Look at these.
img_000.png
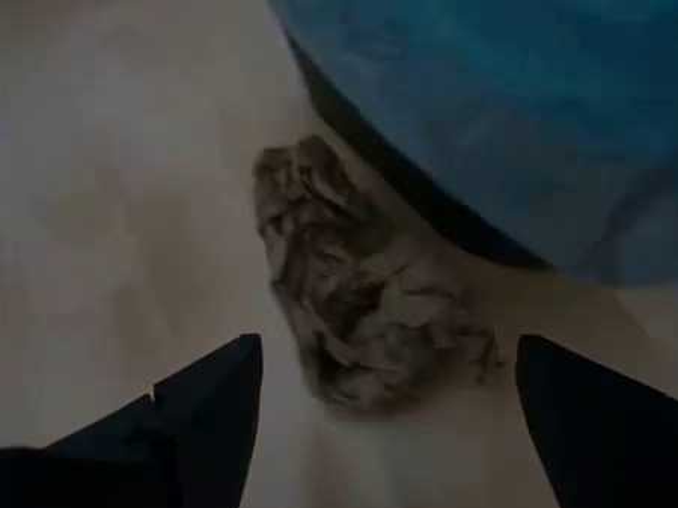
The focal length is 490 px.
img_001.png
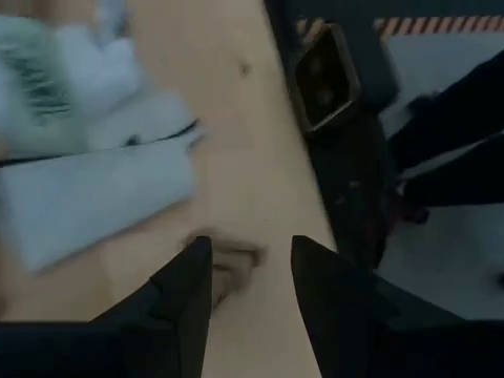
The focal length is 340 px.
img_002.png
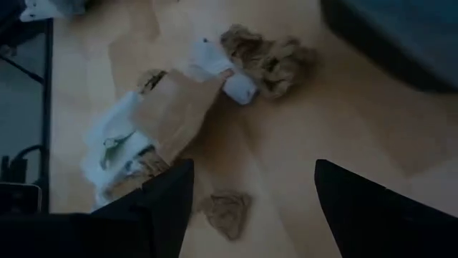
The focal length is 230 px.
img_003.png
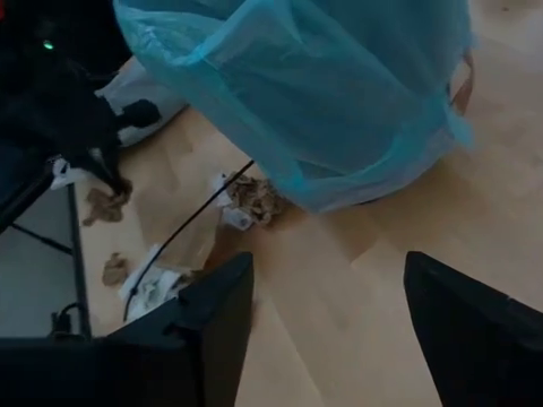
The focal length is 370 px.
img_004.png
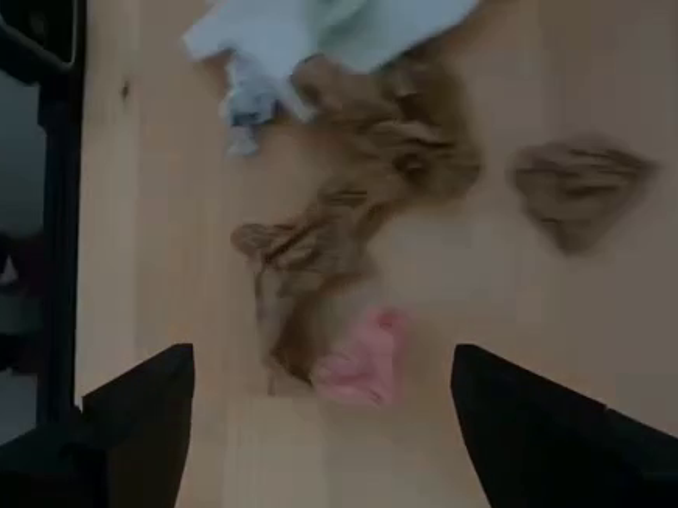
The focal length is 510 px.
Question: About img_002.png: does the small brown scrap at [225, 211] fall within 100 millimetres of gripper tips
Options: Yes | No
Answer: Yes

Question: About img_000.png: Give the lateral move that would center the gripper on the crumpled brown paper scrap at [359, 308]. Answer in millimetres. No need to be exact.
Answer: 6 millimetres to the left

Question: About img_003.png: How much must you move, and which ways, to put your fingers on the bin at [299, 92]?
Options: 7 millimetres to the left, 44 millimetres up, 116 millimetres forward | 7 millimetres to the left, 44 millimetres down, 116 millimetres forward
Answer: 7 millimetres to the left, 44 millimetres up, 116 millimetres forward

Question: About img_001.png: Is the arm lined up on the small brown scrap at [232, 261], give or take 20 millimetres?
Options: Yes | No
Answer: No

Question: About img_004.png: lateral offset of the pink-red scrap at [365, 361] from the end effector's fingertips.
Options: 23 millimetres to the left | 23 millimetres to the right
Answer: 23 millimetres to the right

